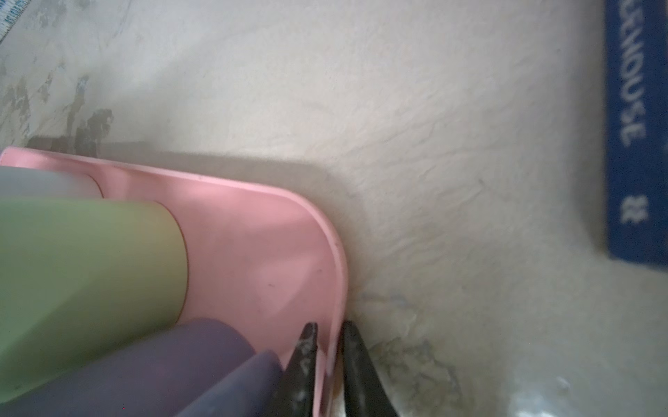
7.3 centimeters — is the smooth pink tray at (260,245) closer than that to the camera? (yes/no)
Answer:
no
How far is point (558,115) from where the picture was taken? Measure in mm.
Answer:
about 74 millimeters
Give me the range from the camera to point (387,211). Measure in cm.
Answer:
about 9.4 centimeters
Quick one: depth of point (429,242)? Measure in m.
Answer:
about 0.088 meters
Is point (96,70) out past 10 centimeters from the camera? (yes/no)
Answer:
yes
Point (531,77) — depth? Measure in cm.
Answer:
about 7.7 centimeters
